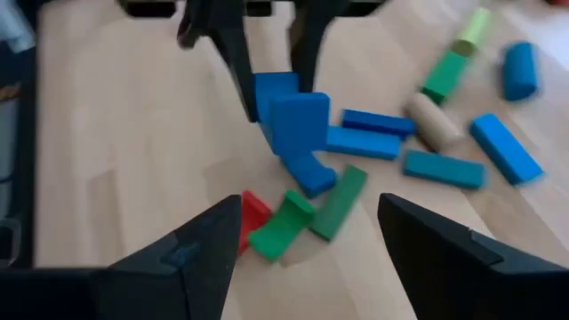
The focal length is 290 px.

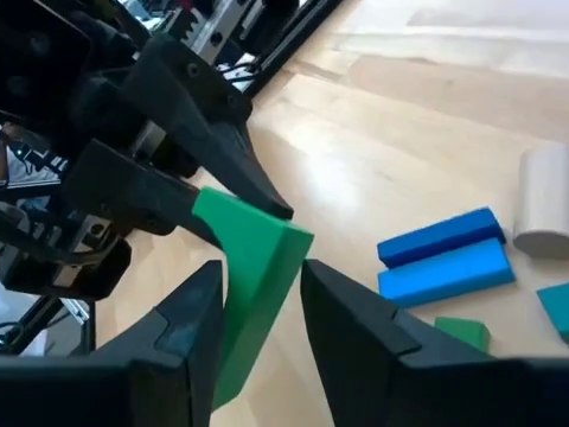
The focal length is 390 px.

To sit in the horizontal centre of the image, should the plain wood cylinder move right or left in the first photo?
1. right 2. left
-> 2.
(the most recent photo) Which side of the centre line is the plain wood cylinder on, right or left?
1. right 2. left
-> 1.
